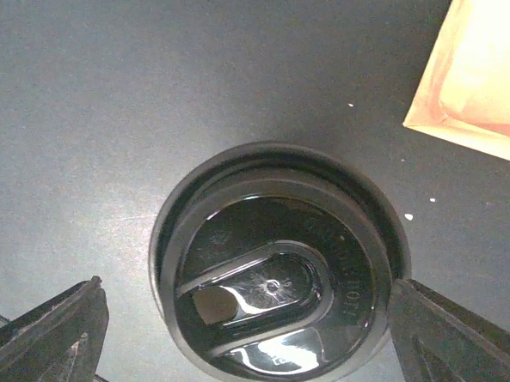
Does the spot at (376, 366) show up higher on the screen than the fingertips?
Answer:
no
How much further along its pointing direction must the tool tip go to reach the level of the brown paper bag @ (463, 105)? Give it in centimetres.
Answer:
7.5 cm
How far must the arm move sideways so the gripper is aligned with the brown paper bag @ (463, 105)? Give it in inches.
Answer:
right by 3.7 in
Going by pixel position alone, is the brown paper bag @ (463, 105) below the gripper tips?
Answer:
no
